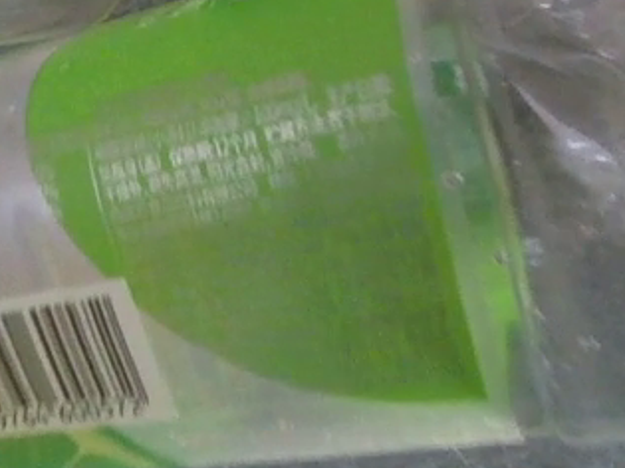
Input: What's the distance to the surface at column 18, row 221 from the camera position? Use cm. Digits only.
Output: 8.3
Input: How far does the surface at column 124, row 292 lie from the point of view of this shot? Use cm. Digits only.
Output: 8.1
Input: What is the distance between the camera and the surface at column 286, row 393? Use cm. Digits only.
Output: 8.2
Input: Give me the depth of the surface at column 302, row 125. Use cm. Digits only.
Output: 7.2
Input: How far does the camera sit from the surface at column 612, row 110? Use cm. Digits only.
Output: 7.1
